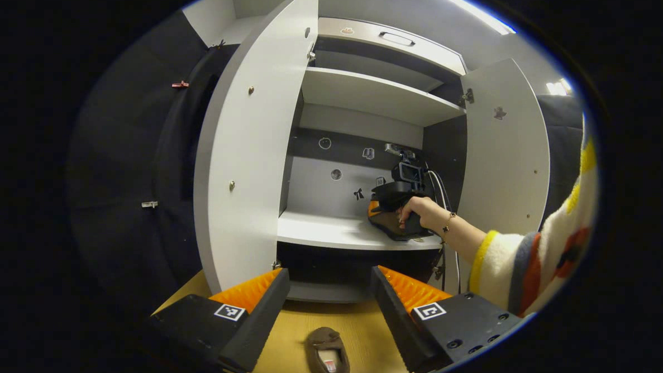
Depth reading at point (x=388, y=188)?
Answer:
Around 39 cm
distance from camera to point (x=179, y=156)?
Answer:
Around 68 cm
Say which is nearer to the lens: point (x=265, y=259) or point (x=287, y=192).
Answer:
Point (x=265, y=259)
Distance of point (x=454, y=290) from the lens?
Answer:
Around 30 cm
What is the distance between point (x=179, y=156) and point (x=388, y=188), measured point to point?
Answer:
Around 100 cm
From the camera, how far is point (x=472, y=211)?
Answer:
Around 34 cm
